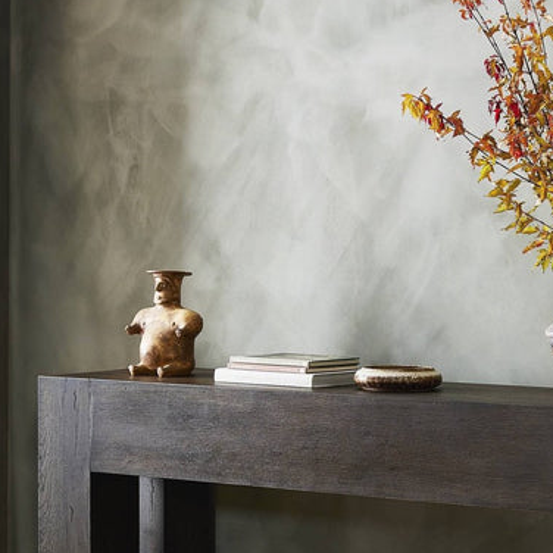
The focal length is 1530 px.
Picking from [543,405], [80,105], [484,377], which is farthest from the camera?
[80,105]

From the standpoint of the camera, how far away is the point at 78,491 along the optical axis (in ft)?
11.9

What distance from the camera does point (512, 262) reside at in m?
3.50

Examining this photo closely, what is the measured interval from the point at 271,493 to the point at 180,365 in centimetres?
46

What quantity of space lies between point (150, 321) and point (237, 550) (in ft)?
2.23

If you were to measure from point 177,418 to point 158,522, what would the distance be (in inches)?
18.3

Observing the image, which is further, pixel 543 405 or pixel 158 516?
pixel 158 516

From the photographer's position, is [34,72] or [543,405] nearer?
[543,405]

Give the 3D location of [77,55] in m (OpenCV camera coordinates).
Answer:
(-0.54, -0.61, 4.30)

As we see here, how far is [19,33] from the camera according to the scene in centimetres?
443

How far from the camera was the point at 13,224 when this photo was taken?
442cm

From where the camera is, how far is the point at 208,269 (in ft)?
13.2

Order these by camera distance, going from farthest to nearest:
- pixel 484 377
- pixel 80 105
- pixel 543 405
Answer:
pixel 80 105, pixel 484 377, pixel 543 405

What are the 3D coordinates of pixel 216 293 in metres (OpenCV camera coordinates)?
(-0.15, 0.04, 4.00)

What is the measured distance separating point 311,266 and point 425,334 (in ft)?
1.20

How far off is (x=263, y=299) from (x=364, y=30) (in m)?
0.72

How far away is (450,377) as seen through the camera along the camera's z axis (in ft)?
11.8

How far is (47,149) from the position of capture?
436 cm

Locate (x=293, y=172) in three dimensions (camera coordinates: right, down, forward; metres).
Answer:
(0.04, -0.26, 3.87)

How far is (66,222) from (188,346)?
80 cm

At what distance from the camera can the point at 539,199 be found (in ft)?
10.6

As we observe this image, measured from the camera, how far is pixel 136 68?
4.17 metres
